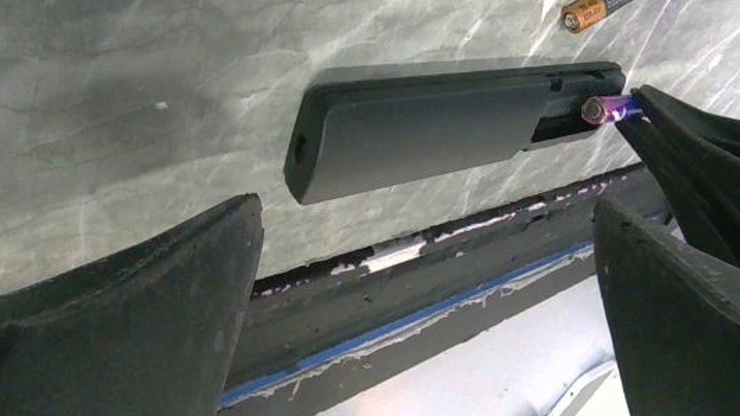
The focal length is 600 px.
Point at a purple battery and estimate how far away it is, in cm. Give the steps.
Pixel: (608, 107)
Edge pixels: (582, 110), (640, 110)
Span in the image = 640 − 582 = 58 px
True span ≈ 2.4 cm
Depth = focal length × true span ÷ span in the image = 600 × 2.4 ÷ 58 = 24.8 cm
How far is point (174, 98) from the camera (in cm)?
14.0
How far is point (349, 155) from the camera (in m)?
0.172
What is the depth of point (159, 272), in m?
0.096
